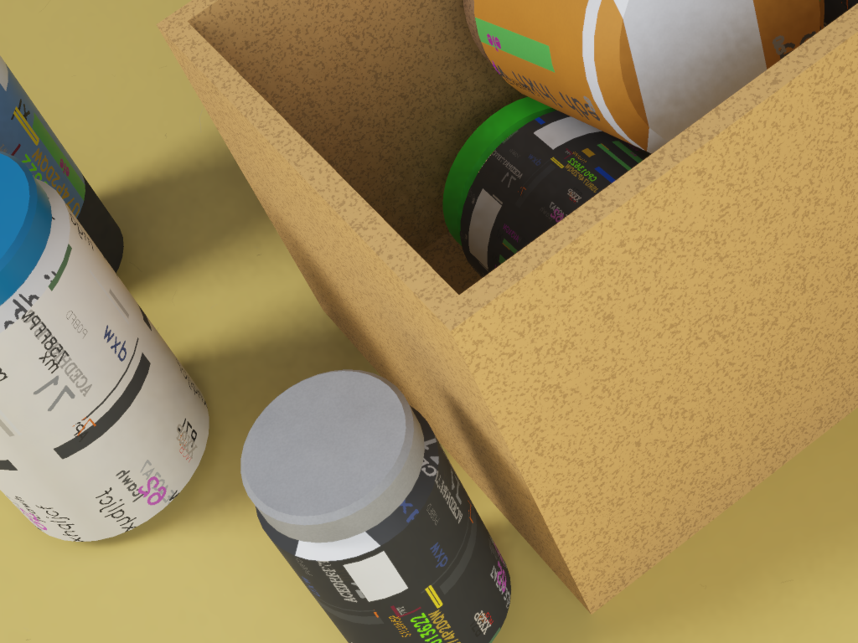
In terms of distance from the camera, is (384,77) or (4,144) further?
(4,144)

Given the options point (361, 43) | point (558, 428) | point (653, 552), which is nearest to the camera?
point (558, 428)

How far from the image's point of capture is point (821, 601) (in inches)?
22.09

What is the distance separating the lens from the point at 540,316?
0.477m

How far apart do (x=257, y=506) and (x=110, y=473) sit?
0.142 m

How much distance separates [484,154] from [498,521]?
14.0 centimetres

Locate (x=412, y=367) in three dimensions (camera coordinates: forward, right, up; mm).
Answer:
(580, -6, -16)

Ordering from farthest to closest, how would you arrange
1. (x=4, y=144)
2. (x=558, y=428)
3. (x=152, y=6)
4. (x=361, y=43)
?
(x=152, y=6) > (x=4, y=144) > (x=361, y=43) > (x=558, y=428)

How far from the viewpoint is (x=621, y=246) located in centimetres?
47.8

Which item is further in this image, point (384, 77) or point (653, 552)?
point (384, 77)

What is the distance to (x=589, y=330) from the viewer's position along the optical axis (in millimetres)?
493

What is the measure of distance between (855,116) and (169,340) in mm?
345

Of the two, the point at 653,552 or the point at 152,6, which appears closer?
the point at 653,552

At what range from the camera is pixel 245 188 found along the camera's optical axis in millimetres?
780

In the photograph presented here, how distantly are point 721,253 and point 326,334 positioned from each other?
24.3 cm

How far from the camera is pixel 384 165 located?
675 mm

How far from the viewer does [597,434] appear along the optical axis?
52.5 cm

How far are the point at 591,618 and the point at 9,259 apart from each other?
0.240 m

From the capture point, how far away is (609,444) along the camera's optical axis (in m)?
0.532

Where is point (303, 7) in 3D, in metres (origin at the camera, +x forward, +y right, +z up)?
(0.609, -0.046, 0.117)

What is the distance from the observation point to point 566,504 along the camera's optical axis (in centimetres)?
53.8

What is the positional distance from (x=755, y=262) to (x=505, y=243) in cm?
12.1

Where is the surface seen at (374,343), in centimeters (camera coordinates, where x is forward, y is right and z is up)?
(63.3, -2.1, -0.9)
